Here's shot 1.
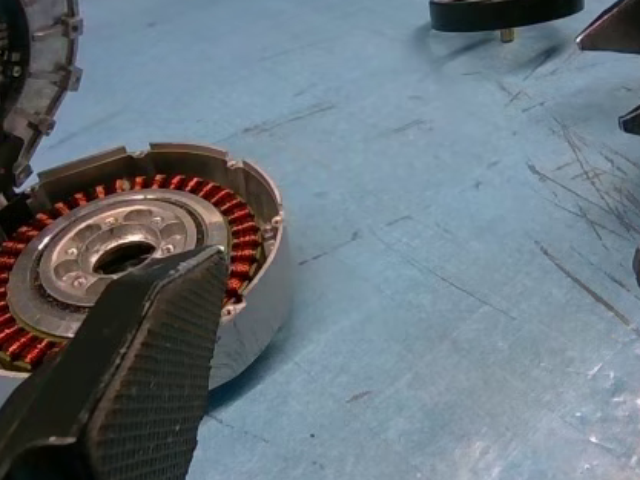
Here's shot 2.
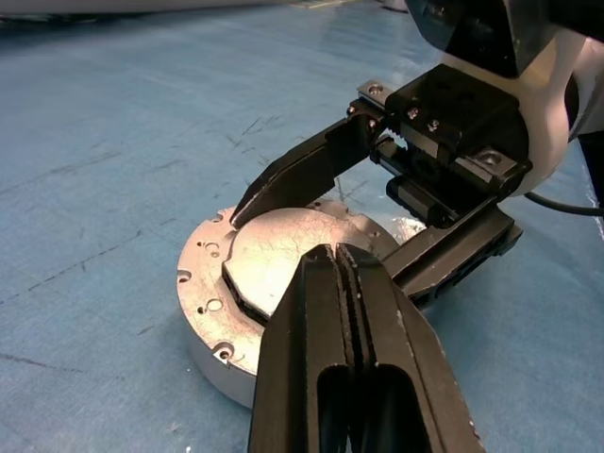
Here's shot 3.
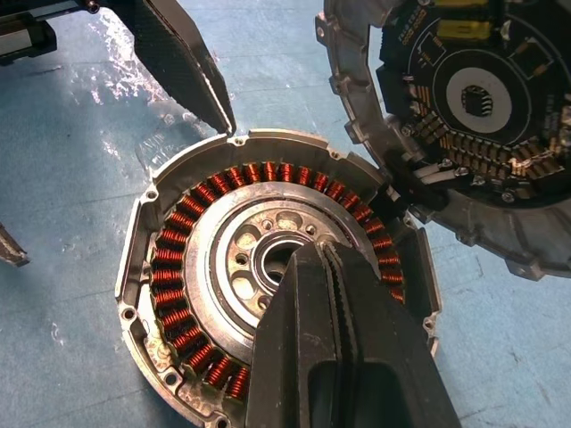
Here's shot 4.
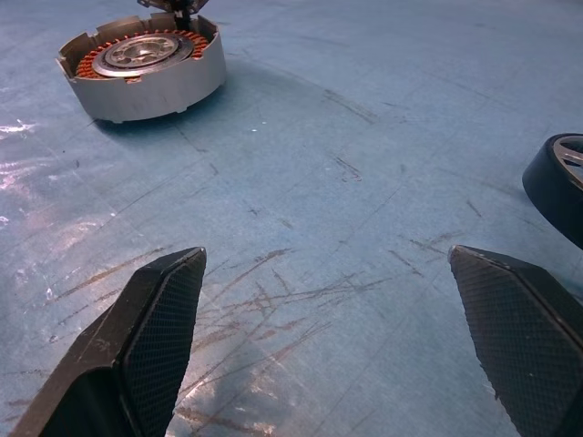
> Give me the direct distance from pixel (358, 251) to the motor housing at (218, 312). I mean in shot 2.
About 5.9 cm.
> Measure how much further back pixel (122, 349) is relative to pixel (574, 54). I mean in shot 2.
2.6 cm, approximately.
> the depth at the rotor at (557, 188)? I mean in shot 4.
About 11.9 cm.
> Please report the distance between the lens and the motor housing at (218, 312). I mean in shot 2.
Depth: 12.7 cm.
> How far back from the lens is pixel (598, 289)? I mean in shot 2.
About 21.5 cm.
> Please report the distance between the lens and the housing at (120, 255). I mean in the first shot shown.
That's 18.5 cm.
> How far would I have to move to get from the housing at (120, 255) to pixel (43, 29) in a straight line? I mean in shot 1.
Roughly 6.6 cm in a straight line.
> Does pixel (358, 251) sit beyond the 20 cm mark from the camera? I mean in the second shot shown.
no
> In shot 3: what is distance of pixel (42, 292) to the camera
I'd estimate 10.9 cm.
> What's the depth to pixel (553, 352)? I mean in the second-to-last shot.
Close to 14.3 cm.
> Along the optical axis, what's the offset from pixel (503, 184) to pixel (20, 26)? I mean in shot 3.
Approximately 3.6 cm.
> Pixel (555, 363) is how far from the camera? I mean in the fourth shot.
The depth is 6.2 cm.
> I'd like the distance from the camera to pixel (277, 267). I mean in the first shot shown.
Looks like 17.6 cm.
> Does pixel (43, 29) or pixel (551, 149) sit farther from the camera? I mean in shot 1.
I think pixel (551, 149).
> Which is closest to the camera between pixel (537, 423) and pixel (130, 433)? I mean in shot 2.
Pixel (130, 433) is closer to the camera.
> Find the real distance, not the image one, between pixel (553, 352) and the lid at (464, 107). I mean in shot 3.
That's roughly 12.2 cm.
